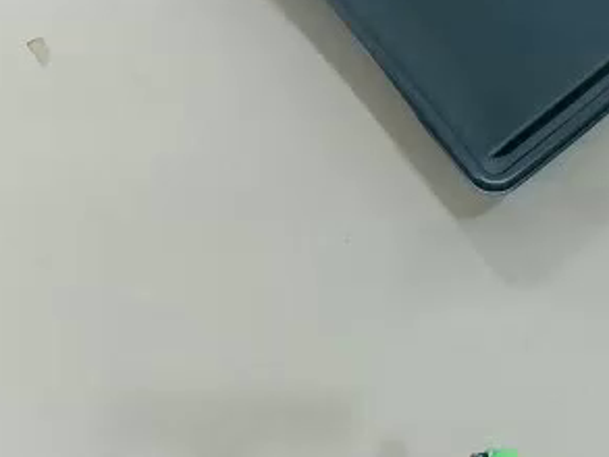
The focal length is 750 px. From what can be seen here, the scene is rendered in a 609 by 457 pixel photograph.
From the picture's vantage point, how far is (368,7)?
0.876ft

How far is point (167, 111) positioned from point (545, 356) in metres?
0.158

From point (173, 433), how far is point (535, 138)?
0.507 feet

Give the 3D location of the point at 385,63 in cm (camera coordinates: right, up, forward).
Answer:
(2.6, 5.3, 23.5)

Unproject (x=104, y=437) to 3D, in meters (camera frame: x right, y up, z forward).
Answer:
(-0.069, -0.072, 0.247)

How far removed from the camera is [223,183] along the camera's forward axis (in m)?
0.261

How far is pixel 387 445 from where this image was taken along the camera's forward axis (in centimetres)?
24.1

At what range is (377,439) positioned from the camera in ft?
0.793

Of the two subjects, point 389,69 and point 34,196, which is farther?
point 34,196

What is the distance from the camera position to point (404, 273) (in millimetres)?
251

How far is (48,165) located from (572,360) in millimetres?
199

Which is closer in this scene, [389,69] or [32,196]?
[389,69]

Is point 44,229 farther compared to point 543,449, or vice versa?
point 44,229

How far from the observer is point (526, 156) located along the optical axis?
0.227 m

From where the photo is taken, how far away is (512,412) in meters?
0.241

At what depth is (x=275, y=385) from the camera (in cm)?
24.7

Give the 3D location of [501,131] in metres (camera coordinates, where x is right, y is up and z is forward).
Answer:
(0.069, 0.034, 0.256)

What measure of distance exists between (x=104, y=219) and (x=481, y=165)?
5.15 inches

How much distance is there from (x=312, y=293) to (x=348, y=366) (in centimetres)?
2.7

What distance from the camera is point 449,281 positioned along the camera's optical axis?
0.820 ft

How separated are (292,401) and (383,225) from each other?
67 millimetres
